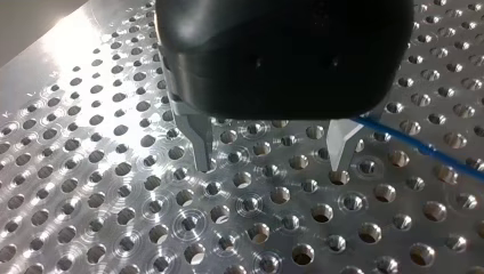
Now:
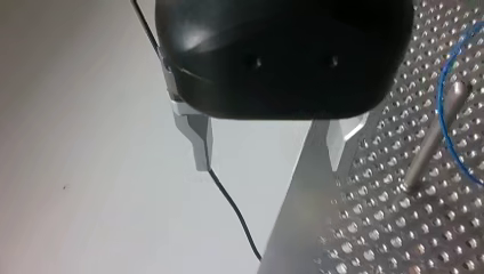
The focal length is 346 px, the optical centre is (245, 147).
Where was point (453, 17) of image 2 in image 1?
out of view
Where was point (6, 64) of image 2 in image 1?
out of view
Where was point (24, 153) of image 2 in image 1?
out of view
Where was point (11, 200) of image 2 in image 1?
out of view
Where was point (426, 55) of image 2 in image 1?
out of view
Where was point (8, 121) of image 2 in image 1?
out of view
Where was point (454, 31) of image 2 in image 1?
out of view
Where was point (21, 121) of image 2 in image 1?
out of view
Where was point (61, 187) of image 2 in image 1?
out of view
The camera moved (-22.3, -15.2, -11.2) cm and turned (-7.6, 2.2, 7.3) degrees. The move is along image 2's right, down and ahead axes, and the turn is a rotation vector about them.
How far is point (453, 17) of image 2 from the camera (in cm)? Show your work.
Same point in image 1: out of view, so can't triangulate
Depth ~ 43.0 cm
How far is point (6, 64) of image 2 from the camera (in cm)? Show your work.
Same point in image 1: out of view, so can't triangulate
Depth ~ 155.9 cm
